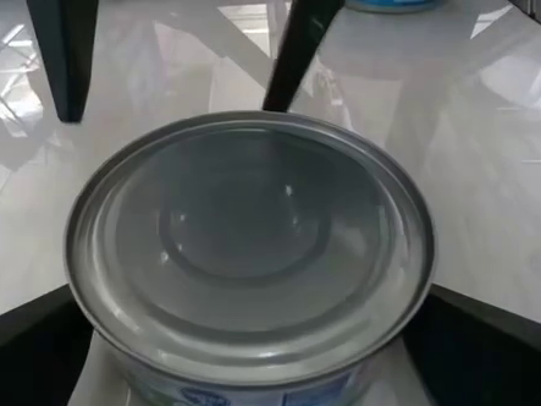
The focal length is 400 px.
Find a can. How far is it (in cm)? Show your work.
Location: (250, 230)
Edge pixels: (115, 354), (400, 169)
Apparent size = √((400 − 115)² + (354 − 169)²) = 340 px
Actual size ≈ 7.6 cm
Distance from the camera = focal length × actual size / apparent size = 400 × 7.6 / 340 = 8.9 cm
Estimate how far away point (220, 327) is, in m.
0.080
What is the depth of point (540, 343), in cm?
6.7
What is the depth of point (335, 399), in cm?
8.7
